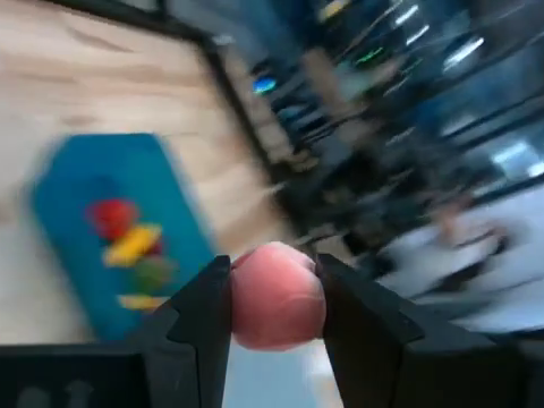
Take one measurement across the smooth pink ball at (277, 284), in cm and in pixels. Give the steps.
Real size ≈ 2.8 cm
Endpoints: (276, 242), (280, 349)
Size in pixels = sqrt((280 - 276)^2 + (349 - 242)^2) = 107 px
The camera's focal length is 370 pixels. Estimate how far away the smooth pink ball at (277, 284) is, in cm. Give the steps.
Distance from the camera = focal length * real size / size in pixels = 370 * 2.8 / 107 = 9.7 cm
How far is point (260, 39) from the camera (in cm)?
376.6
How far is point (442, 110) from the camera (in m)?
3.40
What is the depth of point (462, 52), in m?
3.30
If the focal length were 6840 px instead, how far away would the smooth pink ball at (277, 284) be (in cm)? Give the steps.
Distance from the camera = focal length * real size / size in pixels = 6840 * 2.8 / 107 = 179.0 cm
